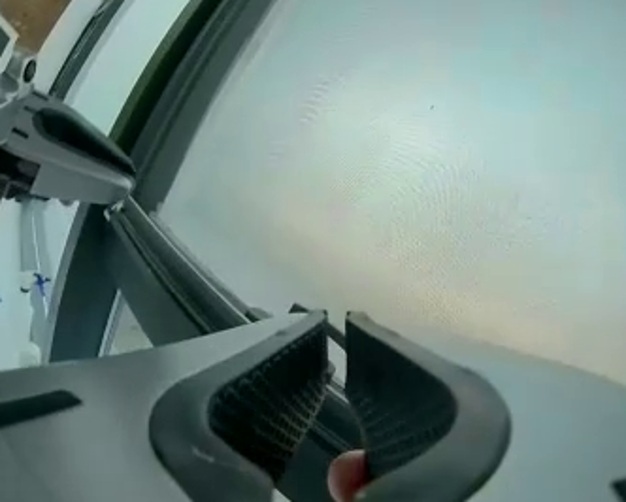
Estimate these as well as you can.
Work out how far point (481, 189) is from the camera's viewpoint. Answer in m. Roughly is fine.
About 0.25 m
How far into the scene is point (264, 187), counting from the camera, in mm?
About 394 mm
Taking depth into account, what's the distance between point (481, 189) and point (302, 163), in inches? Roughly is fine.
About 9 in
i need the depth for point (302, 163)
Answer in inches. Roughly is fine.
About 14 in
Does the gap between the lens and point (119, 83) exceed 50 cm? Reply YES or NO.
YES
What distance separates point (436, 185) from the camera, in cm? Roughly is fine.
About 28 cm
